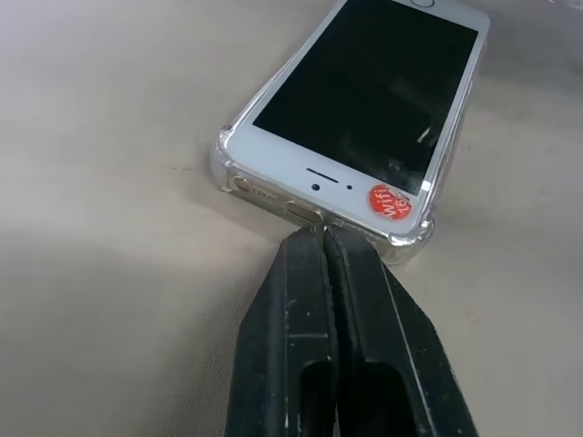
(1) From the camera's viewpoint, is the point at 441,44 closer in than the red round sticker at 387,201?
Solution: Nope
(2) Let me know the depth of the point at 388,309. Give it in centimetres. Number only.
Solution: 6.5
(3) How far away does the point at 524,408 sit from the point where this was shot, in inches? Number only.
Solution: 3.6
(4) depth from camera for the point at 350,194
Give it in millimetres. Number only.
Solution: 109
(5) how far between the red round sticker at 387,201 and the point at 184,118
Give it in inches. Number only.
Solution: 2.6
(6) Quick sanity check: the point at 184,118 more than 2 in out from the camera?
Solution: Yep
